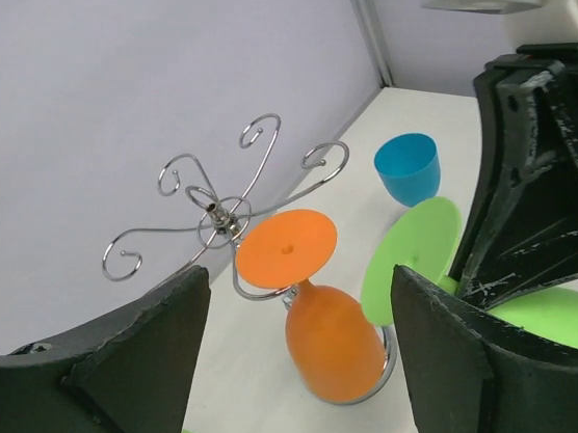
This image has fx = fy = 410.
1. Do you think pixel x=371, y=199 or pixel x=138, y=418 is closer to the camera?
pixel x=138, y=418
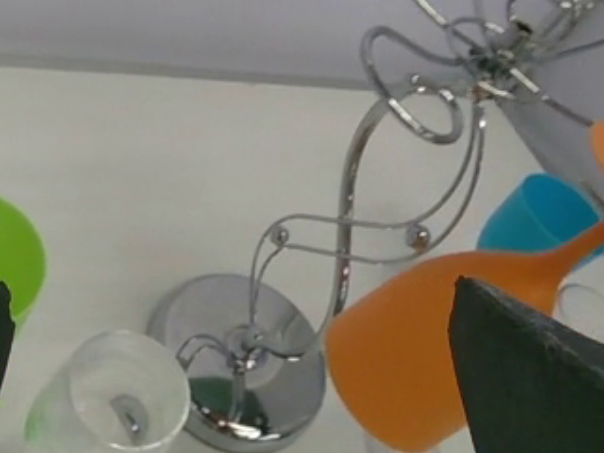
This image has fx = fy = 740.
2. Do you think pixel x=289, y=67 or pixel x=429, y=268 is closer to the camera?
pixel x=429, y=268
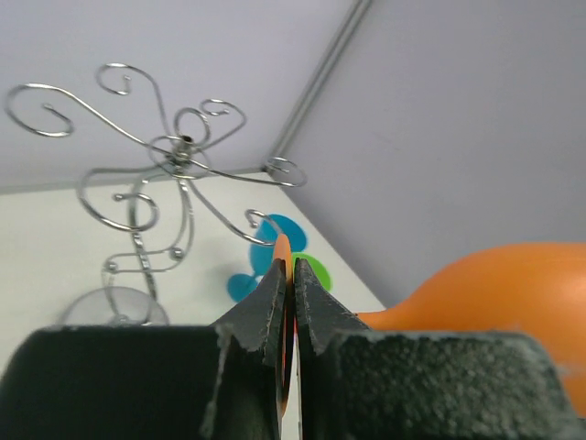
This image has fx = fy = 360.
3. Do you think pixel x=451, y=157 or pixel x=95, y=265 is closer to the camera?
pixel x=95, y=265
